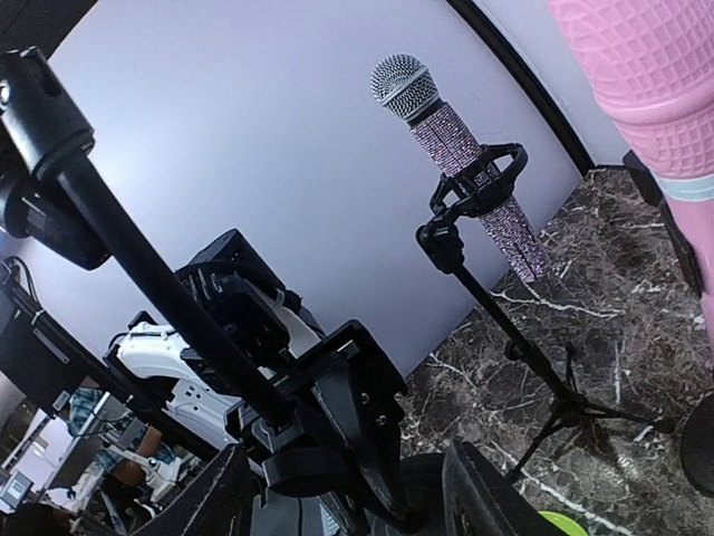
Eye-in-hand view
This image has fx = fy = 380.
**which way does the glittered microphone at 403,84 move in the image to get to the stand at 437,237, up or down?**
down

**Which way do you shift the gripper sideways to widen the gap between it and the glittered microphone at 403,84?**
left

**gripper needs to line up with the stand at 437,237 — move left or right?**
right

